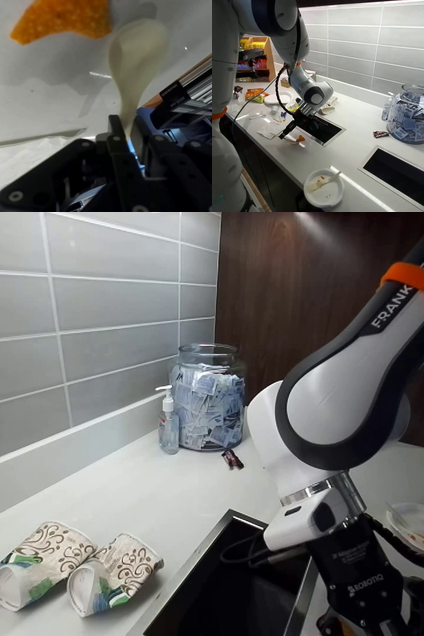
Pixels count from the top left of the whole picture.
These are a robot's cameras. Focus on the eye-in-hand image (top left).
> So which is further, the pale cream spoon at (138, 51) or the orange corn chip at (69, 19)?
pale cream spoon
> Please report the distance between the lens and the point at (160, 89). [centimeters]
23.0
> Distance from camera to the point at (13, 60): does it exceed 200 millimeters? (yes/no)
No
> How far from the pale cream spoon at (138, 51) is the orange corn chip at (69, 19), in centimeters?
5.8
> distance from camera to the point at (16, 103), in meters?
0.136
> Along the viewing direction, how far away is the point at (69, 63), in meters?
0.127
